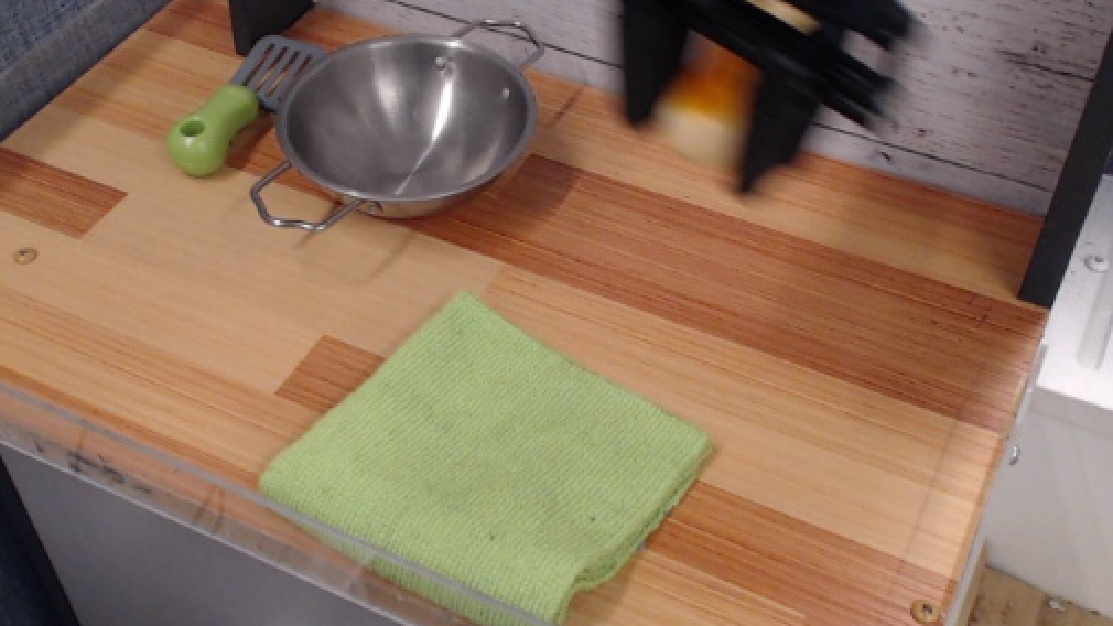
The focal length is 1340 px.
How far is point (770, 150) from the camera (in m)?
0.364
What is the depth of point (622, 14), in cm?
38.1
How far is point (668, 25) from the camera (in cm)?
38.2
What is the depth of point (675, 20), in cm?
38.3
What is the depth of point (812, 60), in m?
0.345
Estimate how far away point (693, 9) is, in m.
0.374
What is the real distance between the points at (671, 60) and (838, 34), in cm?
6.0
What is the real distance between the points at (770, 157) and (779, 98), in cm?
2.0
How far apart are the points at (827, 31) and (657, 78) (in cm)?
6.0
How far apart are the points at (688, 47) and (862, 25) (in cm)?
7.4
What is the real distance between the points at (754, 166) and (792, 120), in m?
0.021
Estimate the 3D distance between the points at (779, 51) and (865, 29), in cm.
2.4
